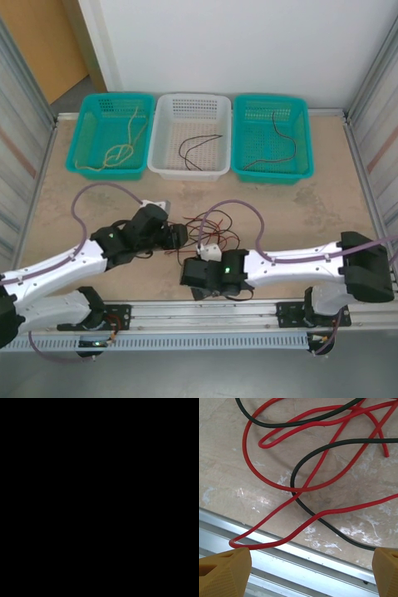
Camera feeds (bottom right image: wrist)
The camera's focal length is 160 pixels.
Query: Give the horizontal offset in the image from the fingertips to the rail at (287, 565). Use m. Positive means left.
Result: +0.024
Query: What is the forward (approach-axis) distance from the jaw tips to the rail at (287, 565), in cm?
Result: 4.4
